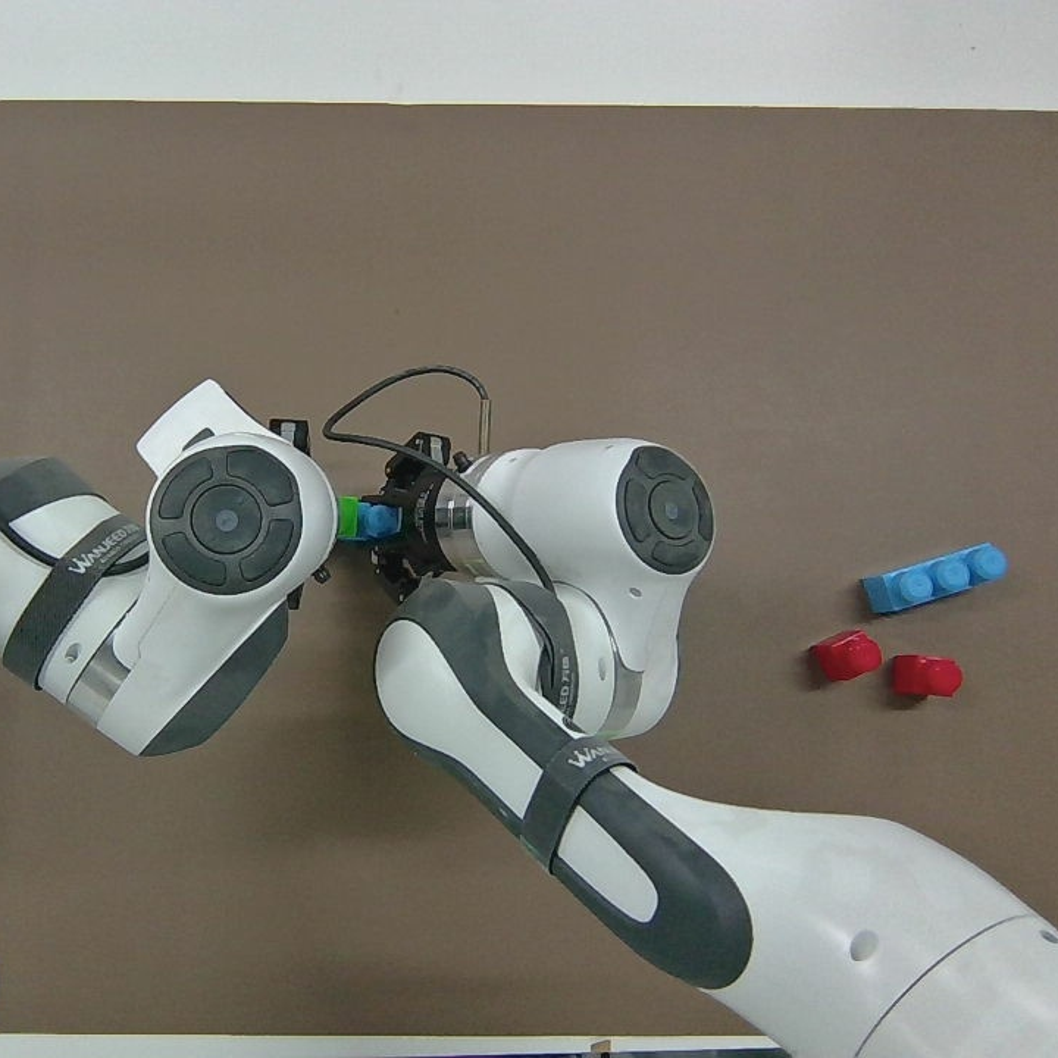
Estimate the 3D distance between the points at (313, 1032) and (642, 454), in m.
0.558
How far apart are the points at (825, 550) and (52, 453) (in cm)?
66.5
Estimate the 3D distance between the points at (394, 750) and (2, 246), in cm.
55.5
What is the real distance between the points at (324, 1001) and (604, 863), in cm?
46.4
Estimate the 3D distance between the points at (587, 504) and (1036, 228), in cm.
63.2
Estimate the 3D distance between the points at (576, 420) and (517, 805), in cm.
46.3
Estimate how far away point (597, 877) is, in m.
0.445
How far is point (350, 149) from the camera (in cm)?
89.4
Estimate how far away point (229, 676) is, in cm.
49.8
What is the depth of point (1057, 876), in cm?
82.6
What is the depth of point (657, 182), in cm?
88.8
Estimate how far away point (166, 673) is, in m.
0.483
